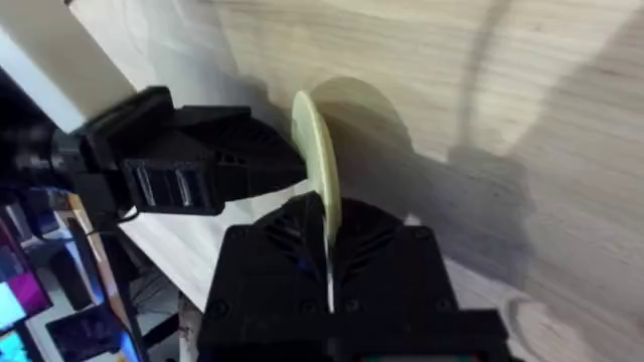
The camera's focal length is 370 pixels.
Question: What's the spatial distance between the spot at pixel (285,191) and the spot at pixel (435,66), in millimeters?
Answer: 150 millimeters

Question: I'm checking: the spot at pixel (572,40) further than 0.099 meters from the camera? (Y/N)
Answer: Y

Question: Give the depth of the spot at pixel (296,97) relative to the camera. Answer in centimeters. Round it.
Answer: 22 centimeters

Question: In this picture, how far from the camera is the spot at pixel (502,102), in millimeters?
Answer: 157 millimeters

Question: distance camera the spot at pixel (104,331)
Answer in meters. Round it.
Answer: 1.64 meters

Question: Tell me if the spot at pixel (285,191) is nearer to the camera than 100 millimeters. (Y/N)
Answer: N

